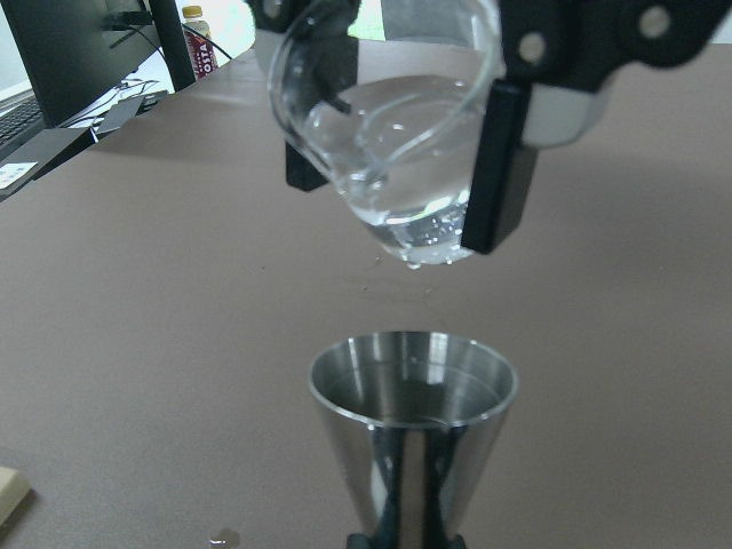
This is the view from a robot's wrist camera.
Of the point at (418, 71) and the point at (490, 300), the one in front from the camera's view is the point at (418, 71).
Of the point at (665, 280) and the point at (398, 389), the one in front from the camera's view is the point at (398, 389).
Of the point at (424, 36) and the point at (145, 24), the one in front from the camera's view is the point at (424, 36).
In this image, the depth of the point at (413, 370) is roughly 14 centimetres.
